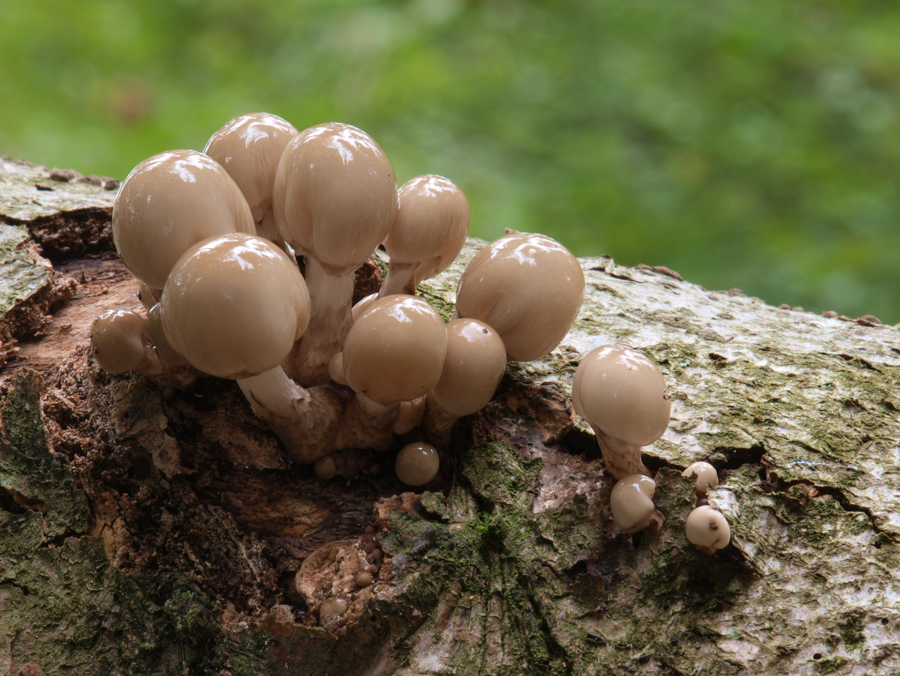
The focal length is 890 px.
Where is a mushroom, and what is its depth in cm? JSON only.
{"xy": [332, 228], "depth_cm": 15.2}
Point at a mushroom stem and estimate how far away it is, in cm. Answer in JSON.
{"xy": [322, 323], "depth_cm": 17.0}
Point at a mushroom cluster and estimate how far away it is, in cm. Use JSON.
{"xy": [308, 315], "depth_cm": 14.6}
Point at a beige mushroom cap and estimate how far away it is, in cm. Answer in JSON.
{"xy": [234, 306], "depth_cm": 13.3}
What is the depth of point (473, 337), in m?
0.158
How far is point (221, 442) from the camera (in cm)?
17.4
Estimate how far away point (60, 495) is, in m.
0.158
